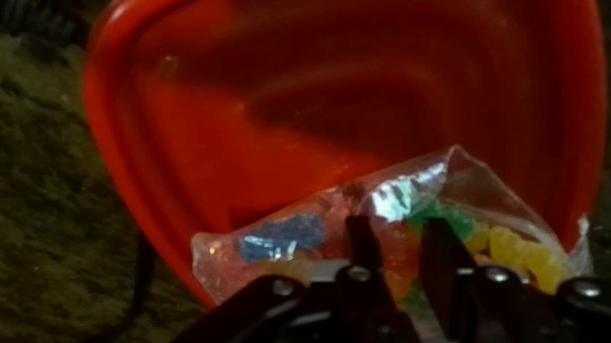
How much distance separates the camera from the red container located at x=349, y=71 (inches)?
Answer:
I'd estimate 6.5 inches.
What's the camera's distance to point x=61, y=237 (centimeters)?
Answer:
I'd say 22.4 centimeters.
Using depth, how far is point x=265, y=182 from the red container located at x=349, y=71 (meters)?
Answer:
That's roughly 0.050 meters.
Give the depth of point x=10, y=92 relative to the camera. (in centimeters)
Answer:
18.2 centimeters, roughly.
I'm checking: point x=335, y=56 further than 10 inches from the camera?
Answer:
no
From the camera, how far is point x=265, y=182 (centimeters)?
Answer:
The depth is 18.9 centimeters.
